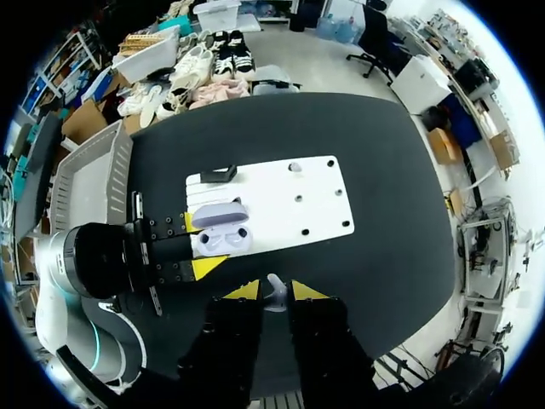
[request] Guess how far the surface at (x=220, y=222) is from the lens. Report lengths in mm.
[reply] 145 mm.
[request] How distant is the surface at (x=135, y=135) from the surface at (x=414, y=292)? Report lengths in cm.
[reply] roughly 81.2 cm
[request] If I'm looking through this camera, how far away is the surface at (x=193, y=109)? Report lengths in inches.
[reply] About 13.7 in from the camera.
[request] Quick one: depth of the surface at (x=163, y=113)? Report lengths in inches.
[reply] About 21.4 in.
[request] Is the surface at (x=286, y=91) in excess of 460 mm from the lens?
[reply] yes
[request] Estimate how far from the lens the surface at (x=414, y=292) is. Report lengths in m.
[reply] 0.319 m from the camera.
